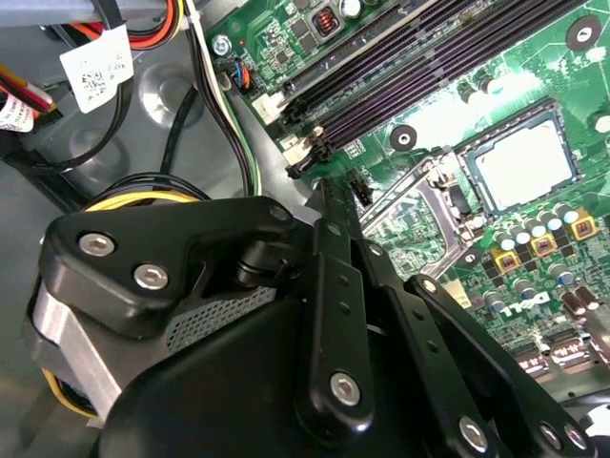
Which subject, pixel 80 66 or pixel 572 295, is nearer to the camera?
pixel 80 66

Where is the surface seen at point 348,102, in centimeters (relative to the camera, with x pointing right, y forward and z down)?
(1.8, 15.6, -5.2)

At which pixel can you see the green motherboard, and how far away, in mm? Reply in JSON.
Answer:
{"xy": [477, 106], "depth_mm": 158}

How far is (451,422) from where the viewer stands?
0.066m

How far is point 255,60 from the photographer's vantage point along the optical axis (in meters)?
0.153

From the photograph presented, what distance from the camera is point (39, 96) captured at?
0.112m

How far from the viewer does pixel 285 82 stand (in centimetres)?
14.8

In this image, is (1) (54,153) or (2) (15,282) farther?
(2) (15,282)

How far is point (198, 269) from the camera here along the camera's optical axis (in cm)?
9.6

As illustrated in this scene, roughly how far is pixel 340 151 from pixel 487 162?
64mm

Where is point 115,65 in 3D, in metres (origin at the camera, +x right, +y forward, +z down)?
(-0.047, 0.093, -0.040)

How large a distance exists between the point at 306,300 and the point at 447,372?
0.034 meters

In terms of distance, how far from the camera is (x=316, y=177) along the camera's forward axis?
0.179 metres

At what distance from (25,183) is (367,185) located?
0.170 metres

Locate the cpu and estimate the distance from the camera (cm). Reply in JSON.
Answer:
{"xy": [523, 165], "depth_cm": 16.2}

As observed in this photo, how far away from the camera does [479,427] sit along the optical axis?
0.068 metres

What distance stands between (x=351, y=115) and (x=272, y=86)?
35 millimetres

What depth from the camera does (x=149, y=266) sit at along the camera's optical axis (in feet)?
0.241

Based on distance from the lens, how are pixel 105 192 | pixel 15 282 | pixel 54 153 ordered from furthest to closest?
pixel 15 282 > pixel 54 153 > pixel 105 192
